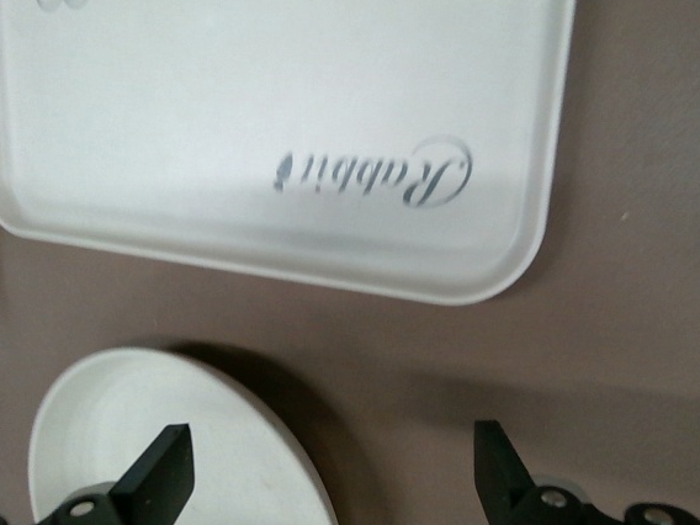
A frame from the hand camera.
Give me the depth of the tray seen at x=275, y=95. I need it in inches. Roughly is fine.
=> 8 in
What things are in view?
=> White tray, round white dish, black gripper fingers, brownish surface
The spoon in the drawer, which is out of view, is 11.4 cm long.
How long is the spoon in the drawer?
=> The spoon in the drawer is 11.4 cm long.
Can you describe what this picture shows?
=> A white rectangular tray with rounded corners and upside-down lettering lies on a brownish surface near a round white dish, with two black gripper fingers at the bottom edge.
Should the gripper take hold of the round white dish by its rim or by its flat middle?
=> Rim
